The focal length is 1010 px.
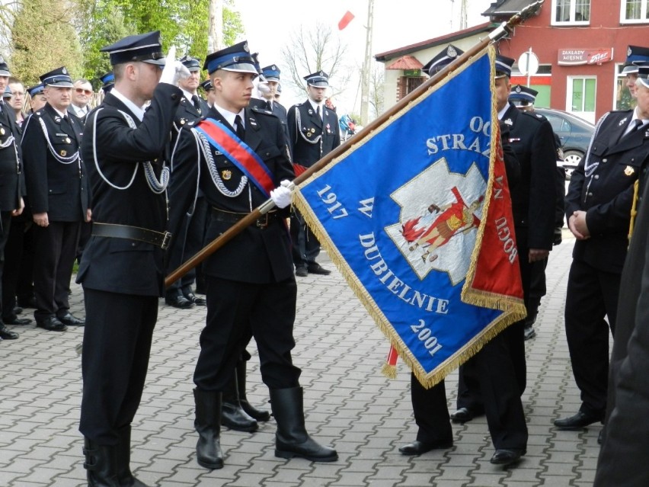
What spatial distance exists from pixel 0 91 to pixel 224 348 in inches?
167

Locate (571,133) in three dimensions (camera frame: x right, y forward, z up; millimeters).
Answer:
(6413, 26219, 2846)

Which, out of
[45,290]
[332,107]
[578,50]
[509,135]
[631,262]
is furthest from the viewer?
[578,50]

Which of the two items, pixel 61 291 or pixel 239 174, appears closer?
pixel 239 174

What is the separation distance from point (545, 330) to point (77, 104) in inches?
204

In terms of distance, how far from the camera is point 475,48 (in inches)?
192

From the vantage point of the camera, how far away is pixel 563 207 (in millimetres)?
8031

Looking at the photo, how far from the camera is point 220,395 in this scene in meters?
5.14

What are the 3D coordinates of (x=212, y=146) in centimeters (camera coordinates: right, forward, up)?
(-56, 505, 48)

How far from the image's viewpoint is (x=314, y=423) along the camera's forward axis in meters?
5.83

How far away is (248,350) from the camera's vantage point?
7.72m

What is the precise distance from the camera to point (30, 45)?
34812 millimetres

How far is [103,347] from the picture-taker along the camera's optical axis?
4.46m

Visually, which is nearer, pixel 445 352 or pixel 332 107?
pixel 445 352

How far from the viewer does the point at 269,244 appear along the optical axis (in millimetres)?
5066

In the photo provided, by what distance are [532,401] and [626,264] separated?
4.23 m

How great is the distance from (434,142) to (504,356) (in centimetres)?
113

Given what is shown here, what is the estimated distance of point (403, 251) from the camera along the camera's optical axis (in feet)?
15.9

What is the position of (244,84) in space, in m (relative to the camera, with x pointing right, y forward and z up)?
(-0.41, 5.11, 0.80)

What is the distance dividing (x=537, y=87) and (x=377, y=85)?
93.4ft

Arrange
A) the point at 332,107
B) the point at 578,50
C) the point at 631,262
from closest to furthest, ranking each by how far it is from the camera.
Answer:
the point at 631,262, the point at 332,107, the point at 578,50

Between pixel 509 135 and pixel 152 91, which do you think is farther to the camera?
pixel 509 135

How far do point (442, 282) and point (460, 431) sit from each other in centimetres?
115
